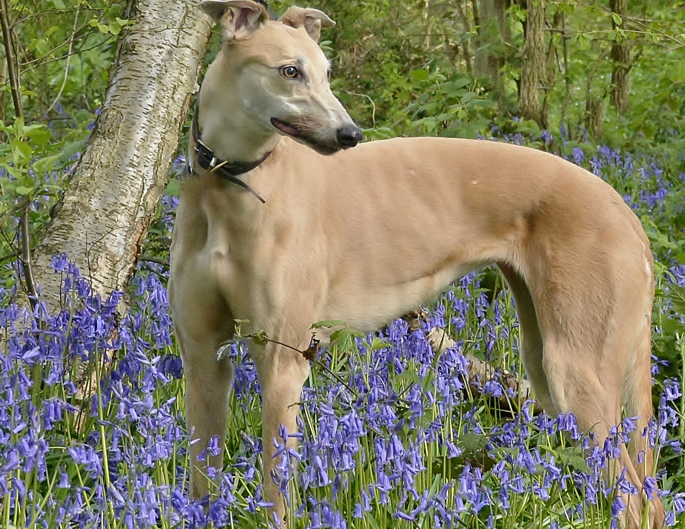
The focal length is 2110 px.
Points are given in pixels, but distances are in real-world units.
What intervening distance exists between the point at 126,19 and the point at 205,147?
2297 mm

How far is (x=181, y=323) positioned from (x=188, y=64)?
2.77m

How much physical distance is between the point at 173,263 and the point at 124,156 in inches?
84.1

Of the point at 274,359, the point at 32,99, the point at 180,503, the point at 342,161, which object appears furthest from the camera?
the point at 32,99

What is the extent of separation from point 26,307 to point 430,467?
2.86 m

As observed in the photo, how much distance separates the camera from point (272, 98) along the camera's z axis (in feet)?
23.0

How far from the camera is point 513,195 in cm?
814

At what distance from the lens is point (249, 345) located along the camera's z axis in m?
7.08

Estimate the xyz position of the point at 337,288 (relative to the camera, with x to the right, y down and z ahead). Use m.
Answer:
(-0.02, 0.09, 7.87)

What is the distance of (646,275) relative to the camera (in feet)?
26.2

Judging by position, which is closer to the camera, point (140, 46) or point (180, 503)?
point (180, 503)

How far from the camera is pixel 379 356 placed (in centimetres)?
810

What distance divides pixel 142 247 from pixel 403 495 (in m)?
4.03

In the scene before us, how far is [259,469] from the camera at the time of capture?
727cm

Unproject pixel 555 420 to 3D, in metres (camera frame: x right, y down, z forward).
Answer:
(0.64, 0.47, 6.31)

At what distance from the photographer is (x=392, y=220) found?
828cm

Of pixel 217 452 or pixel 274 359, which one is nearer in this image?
pixel 217 452

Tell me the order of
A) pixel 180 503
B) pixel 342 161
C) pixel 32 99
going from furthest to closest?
1. pixel 32 99
2. pixel 342 161
3. pixel 180 503

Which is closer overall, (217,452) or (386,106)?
(217,452)

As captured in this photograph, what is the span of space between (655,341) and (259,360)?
332cm

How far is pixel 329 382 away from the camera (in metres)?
7.59

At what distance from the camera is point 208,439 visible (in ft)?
24.3

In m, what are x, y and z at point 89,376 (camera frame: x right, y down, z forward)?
(-0.85, 0.38, 7.07)
